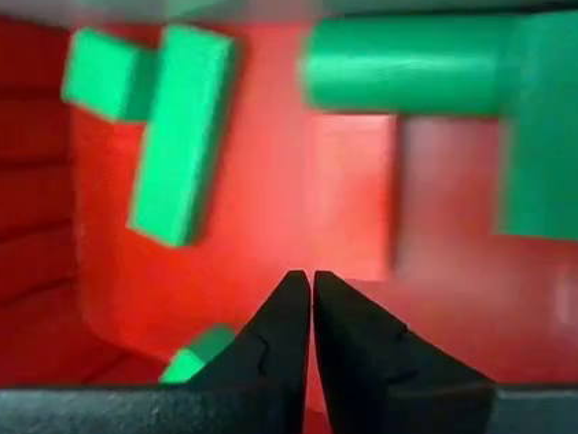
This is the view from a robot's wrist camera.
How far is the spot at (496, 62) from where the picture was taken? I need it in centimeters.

The spot at (496, 62) has a depth from the camera of 13.5 centimeters.

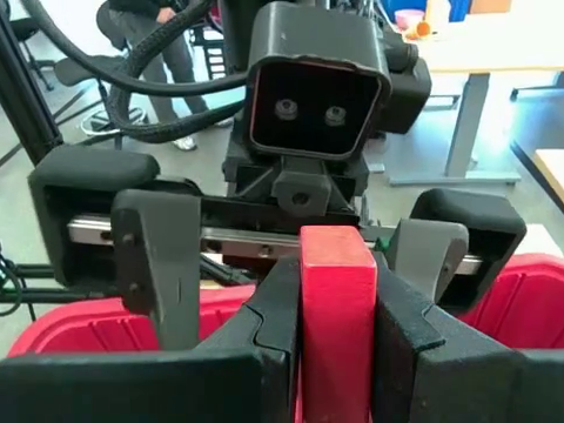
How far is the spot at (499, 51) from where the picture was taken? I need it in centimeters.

The spot at (499, 51) has a depth from the camera of 167.7 centimeters.

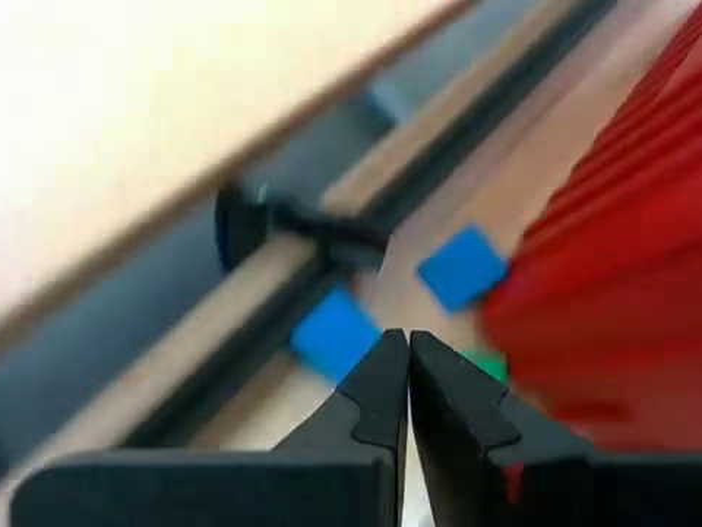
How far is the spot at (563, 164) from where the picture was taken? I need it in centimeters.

The spot at (563, 164) has a depth from the camera of 30.2 centimeters.

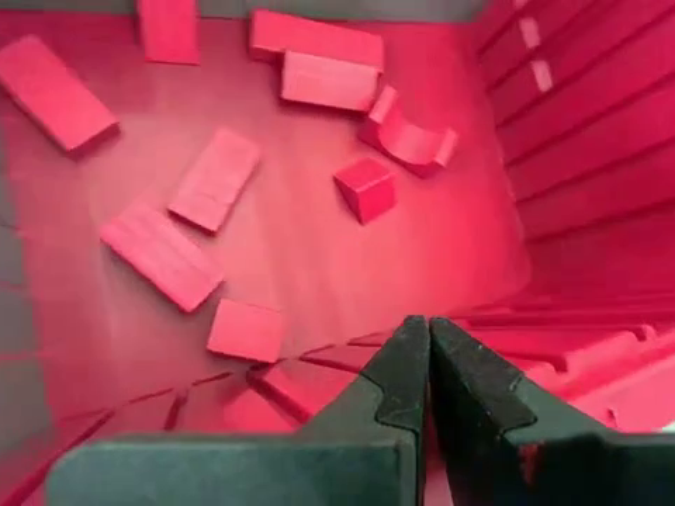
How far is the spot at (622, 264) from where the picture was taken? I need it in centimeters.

The spot at (622, 264) has a depth from the camera of 22.8 centimeters.

